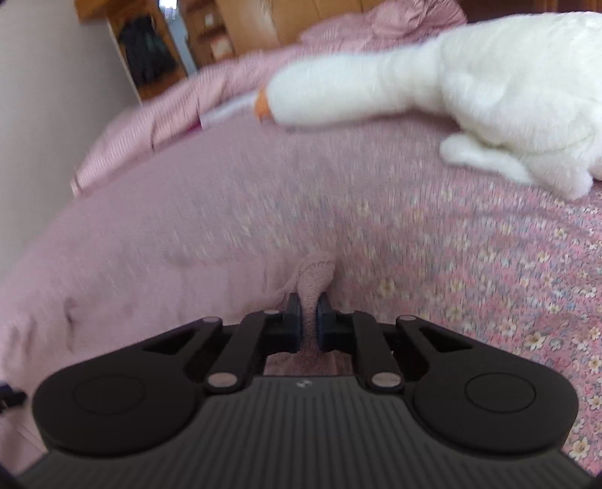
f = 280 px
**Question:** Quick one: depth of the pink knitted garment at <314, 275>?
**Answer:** Around 5.6 in.

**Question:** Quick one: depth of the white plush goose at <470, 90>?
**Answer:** Around 7.6 in.

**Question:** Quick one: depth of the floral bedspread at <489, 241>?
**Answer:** Around 6.2 in.

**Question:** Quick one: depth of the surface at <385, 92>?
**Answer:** Around 12.3 in.

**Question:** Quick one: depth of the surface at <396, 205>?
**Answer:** Around 8.3 in.

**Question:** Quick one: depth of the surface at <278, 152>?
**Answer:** Around 15.4 in.

